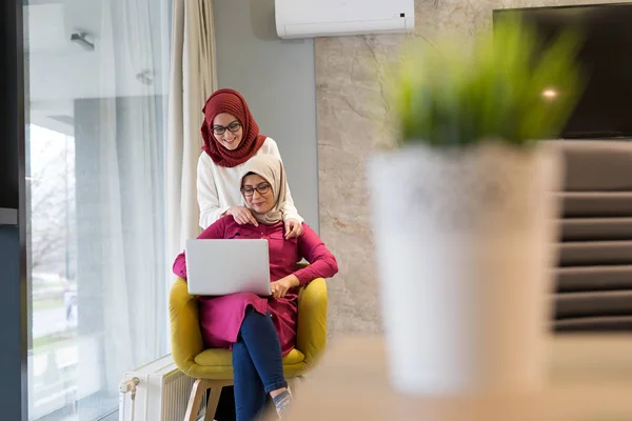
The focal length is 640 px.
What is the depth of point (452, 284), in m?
0.361
